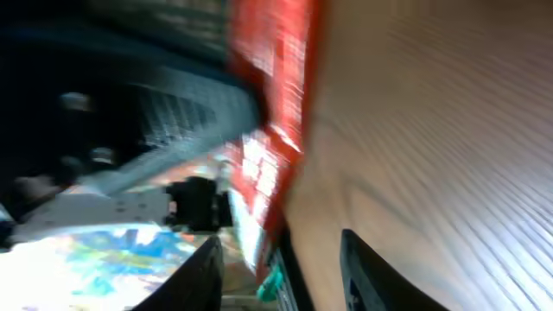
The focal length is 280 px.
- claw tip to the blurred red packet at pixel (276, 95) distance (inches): 2
